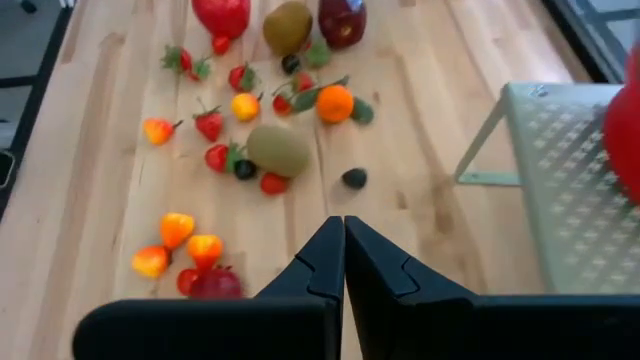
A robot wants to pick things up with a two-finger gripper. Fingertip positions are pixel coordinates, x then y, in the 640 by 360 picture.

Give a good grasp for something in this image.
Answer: [[187, 121], [234, 136]]

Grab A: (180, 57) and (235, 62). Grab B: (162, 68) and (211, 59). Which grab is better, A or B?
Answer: B

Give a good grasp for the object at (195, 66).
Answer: [[182, 79], [199, 55]]

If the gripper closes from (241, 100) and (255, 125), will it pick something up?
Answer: Yes

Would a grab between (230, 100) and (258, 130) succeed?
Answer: Yes

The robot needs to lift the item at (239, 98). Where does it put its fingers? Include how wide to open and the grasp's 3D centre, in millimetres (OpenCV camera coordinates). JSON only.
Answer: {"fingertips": [[232, 122], [263, 103]], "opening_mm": 46, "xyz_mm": [-87, -82, 404]}

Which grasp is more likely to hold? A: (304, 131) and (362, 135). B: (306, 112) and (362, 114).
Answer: B

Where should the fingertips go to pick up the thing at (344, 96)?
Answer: [[304, 124], [360, 98]]

